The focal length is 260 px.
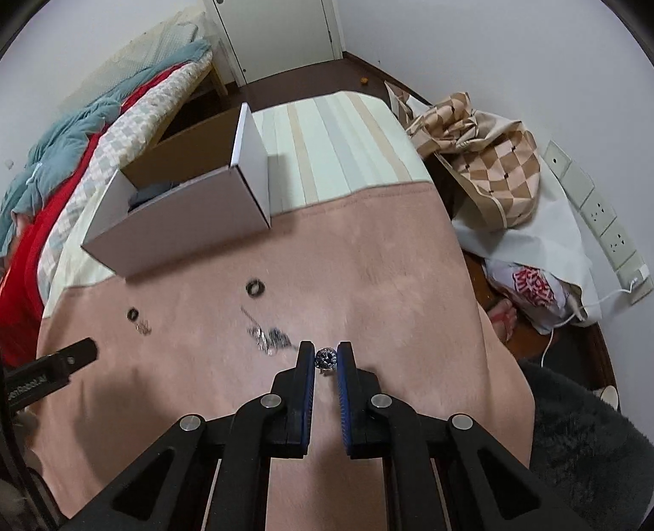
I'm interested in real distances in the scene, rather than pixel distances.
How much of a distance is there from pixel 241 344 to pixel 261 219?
97 mm

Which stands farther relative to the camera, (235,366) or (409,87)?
(409,87)

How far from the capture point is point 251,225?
0.668 ft

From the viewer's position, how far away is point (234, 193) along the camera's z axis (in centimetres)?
17.2

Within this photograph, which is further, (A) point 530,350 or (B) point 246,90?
(B) point 246,90

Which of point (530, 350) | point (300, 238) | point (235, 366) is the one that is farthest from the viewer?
point (530, 350)

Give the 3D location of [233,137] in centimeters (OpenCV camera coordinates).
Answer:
(-9.8, -13.7, 24.3)

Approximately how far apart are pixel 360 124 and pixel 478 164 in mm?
454

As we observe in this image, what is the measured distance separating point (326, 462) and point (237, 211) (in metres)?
0.179

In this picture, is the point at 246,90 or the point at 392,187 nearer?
the point at 392,187

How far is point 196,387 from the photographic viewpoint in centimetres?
15.2

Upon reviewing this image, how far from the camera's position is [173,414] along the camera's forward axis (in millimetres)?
143

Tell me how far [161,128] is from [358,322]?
96.9 cm

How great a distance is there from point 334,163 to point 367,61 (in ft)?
5.895

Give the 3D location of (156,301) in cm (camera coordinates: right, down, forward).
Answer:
(-15.1, 2.9, 19.7)

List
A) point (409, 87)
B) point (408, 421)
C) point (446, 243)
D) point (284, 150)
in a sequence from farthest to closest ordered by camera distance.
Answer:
point (409, 87)
point (284, 150)
point (446, 243)
point (408, 421)

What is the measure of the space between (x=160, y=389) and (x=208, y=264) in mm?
110

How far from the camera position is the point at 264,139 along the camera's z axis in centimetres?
29.4

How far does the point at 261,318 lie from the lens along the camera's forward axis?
17.2cm

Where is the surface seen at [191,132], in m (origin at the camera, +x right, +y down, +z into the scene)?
(-0.141, -0.142, 0.224)

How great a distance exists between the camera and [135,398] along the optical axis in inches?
5.97

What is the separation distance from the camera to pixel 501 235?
505mm

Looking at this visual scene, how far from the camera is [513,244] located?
479 mm
